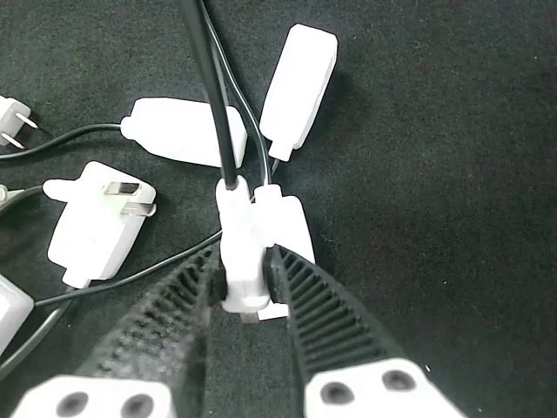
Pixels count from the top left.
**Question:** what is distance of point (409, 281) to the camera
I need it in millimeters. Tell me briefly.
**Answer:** Roughly 175 mm.

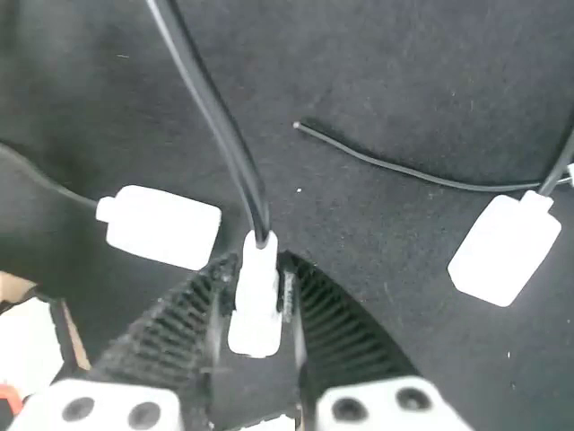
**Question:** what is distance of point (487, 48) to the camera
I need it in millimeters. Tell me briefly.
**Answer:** Roughly 173 mm.

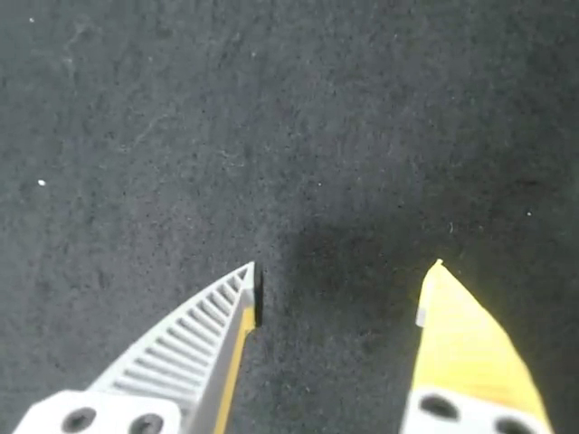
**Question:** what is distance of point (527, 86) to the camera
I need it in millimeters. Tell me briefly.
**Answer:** Roughly 134 mm.

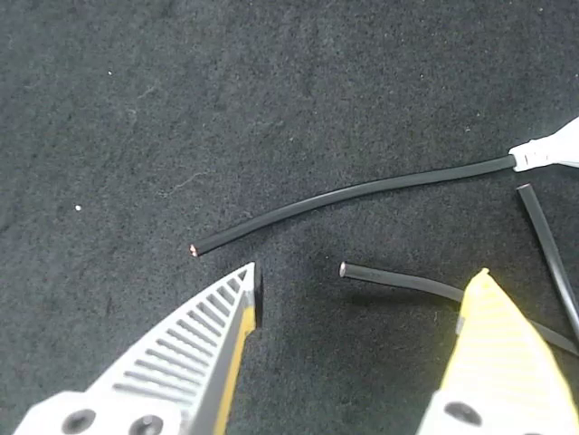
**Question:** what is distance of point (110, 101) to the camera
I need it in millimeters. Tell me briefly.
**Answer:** Roughly 165 mm.

